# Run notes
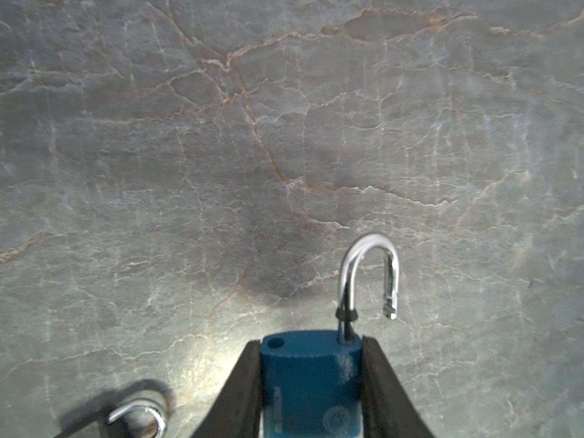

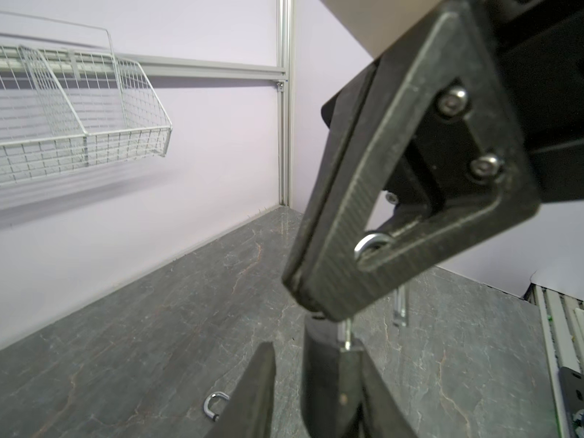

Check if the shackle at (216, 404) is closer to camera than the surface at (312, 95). Yes.
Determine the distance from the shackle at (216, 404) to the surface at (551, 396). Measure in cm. 47.9 centimeters.
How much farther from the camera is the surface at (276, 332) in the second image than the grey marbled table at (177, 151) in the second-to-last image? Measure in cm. 30.4 centimeters.
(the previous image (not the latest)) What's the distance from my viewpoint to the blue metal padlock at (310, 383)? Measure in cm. 8.4 centimeters.
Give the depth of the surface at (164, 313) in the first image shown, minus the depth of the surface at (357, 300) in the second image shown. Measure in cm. 7.2 centimeters.
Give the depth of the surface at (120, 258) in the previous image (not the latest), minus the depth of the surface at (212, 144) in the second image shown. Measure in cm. -51.7 centimeters.
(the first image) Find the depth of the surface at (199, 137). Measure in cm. 13.0 centimeters.
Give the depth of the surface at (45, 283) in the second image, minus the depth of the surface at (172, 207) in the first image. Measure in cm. 33.1 centimeters.
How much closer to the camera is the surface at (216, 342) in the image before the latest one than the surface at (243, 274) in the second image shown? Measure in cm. 42.1 centimeters.
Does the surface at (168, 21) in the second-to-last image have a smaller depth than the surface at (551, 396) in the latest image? Yes.
